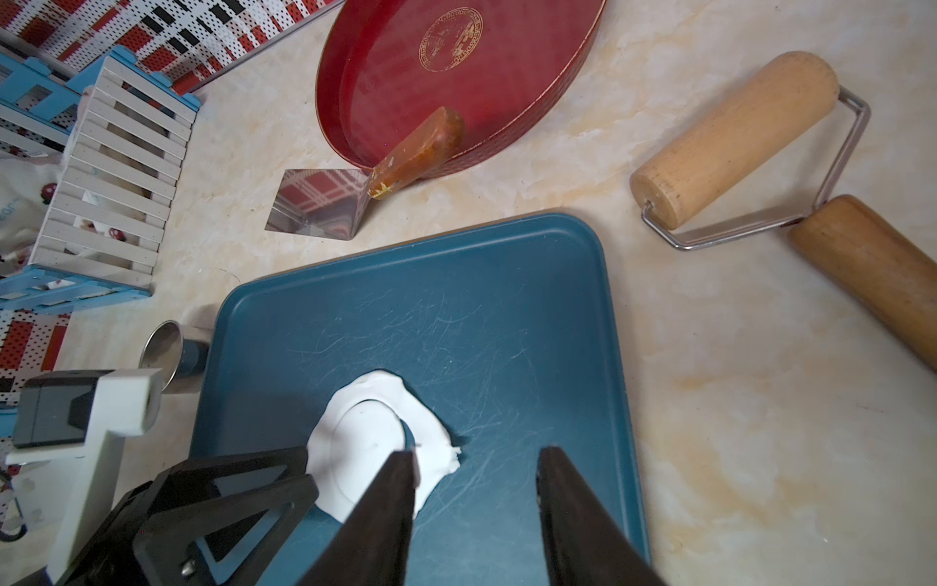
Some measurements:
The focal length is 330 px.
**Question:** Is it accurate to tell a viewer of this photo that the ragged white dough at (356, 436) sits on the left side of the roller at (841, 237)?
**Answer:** yes

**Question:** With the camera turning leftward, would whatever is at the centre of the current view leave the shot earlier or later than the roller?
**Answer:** later

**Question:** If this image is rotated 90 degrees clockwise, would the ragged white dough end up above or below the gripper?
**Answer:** above

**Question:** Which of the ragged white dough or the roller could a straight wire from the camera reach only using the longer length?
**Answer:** the ragged white dough

